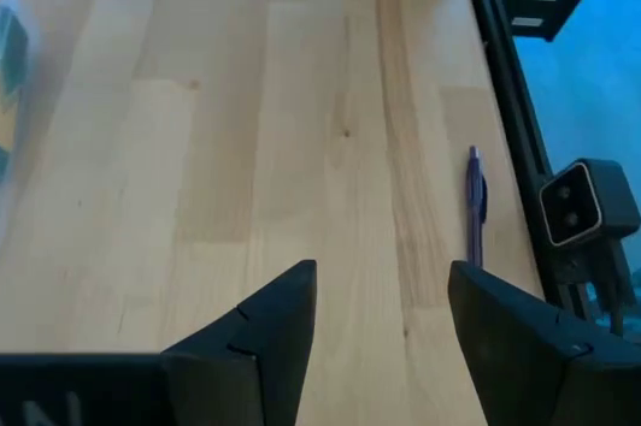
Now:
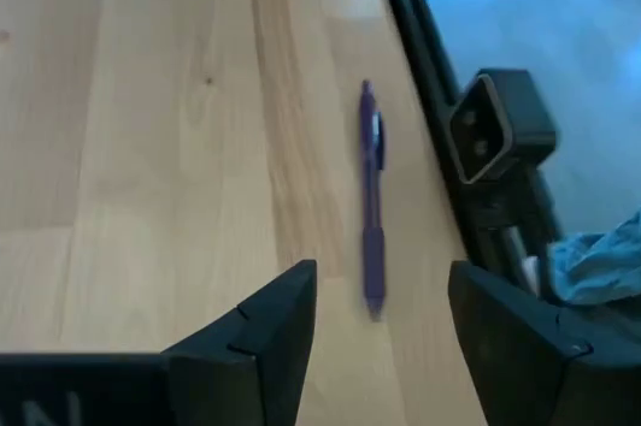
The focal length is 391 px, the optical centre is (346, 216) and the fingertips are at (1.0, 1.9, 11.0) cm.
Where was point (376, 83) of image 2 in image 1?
[480, 150]
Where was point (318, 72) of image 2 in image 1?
[434, 136]
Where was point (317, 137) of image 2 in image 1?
[432, 191]
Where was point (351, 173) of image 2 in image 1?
[458, 223]
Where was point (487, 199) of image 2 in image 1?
[566, 255]
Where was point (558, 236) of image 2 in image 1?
[632, 302]
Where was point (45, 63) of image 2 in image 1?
[224, 107]
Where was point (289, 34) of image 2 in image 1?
[410, 99]
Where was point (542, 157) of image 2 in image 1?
[625, 234]
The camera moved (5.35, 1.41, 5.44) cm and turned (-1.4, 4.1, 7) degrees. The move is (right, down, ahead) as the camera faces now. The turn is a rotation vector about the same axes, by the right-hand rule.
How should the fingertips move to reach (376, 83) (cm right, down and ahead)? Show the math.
In image 1: (480, 150)
Lens distortion: small
Corrected for the turn = (480, 150) rotated by (1.4, -4.1, -7) degrees = (441, 128)
Disparity in x = 441 - 376 = 65 px
Pixels from centre = 441 - 346 = 95 px
Depth = (focal length · move right - pixels from centre · move ahead) / disparity = (391 · 5.35 - 95 · 5.44) / 65 = (2091.85 - 516.8) / 65 = 1575.05 / 65 = 24.2 cm
Right of the camera = (x - centre x) · depth / focal length = (376 - 346) · 24.2 / 391 = 1.9 cm
Down from the camera = (y - centre y) · depth / focal length = (83 - 216) · 24.2 / 391 = -8.2 cm
From the fingertips = (right, down, depth) - fingertips = (1.9, -8.2, 24.2) - (1.0, 1.9, 11.0) = (0.9, -10.1, 13.2) cm
Would the fingertips close on that exact spot? no
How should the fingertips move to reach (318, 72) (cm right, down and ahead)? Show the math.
In image 1: (434, 136)
Lens distortion: small
Corrected for the turn = (434, 136) rotated by (1.4, -4.1, -7) degrees = (395, 119)
Disparity in x = 395 - 318 = 77 px
Pixels from centre = 395 - 346 = 49 px
Depth = (focal length · move right - pixels from centre · move ahead) / disparity = (391 · 5.35 - 49 · 5.44) / 77 = (2091.85 - 266.56) / 77 = 1825.29 / 77 = 23.7 cm
Right of the camera = (x - centre x) · depth / focal length = (318 - 346) · 23.7 / 391 = -1.7 cm
Down from the camera = (y - centre y) · depth / focal length = (72 - 216) · 23.7 / 391 = -8.7 cm
From the fingertips = (right, down, depth) - fingertips = (-1.7, -8.7, 23.7) - (1.0, 1.9, 11.0) = (-2.7, -10.6, 12.7) cm
Would the fingertips close on that exact spot? no
